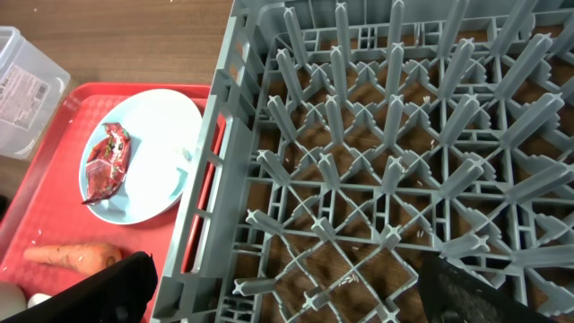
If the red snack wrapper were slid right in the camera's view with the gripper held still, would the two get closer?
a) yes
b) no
a
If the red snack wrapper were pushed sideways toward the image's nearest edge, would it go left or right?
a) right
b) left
b
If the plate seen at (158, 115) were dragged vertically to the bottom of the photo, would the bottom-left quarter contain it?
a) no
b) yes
b
